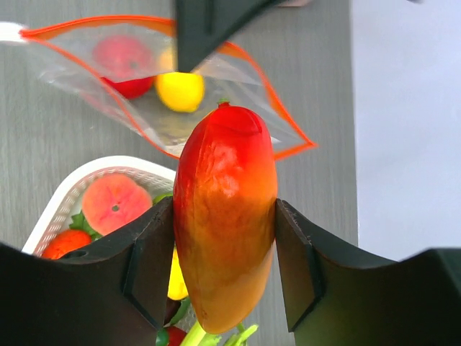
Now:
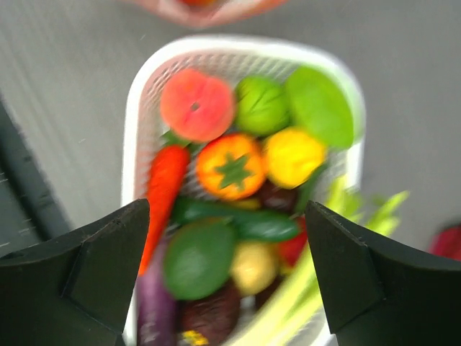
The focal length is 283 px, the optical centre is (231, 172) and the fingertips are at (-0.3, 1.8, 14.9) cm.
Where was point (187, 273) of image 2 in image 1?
out of view
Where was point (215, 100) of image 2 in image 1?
[137, 207]
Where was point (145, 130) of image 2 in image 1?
[60, 214]
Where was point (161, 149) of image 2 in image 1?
[67, 231]
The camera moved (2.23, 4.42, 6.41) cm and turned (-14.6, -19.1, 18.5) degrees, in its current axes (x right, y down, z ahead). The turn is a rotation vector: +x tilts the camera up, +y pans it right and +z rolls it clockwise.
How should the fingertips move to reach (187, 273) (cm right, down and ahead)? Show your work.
In image 1: out of view, so can't triangulate
Depth by eye ~ 25.1 cm
Right of the camera = (x - centre x) * depth / focal length = (187 - 231) * 25.1 / 283 = -3.9 cm
Down from the camera = (y - centre y) * depth / focal length = (273 - 172) * 25.1 / 283 = 9.0 cm
Offset = (right, down, depth) - fingertips = (-3.9, 9.0, 25.1) - (-0.3, 1.8, 14.9) = (-3.6, 7.2, 10.2) cm
Between the fingers? no
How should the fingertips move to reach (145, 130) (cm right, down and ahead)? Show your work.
In image 1: (60, 214)
Lens distortion: small
Without the rotation = (60, 214) rotated by (14.6, 19.1, -18.5) degrees = (179, 172)
Disparity in y = 172 - 130 = 42 px
Pixels from centre = 172 - 172 = 0 px
Depth = (focal length * move down - pixels from centre * move ahead) / disparity = (283 * 4.42 - 0 * 6.41) / 42 = (1250.86 - 0) / 42 = 1250.86 / 42 = 29.8 cm
Right of the camera = (x - centre x) * depth / focal length = (145 - 231) * 29.8 / 283 = -9.1 cm
Down from the camera = (y - centre y) * depth / focal length = (130 - 172) * 29.8 / 283 = -4.4 cm
Offset = (right, down, depth) - fingertips = (-9.1, -4.4, 29.8) - (-0.3, 1.8, 14.9) = (-8.8, -6.2, 14.9) cm
Between the fingers? no
